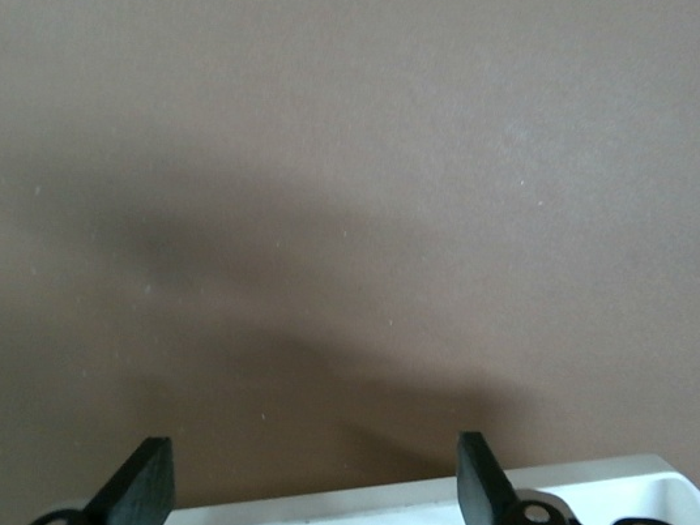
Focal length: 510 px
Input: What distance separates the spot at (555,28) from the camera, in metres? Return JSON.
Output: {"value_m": 0.201}
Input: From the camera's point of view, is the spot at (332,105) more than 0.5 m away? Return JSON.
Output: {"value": false}
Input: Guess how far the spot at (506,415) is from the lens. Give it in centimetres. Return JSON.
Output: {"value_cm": 23.7}
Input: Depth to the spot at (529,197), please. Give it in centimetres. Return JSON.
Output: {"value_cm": 21.6}
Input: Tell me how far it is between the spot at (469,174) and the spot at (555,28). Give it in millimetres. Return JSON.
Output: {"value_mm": 67}
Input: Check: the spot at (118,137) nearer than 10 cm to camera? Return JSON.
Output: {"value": false}
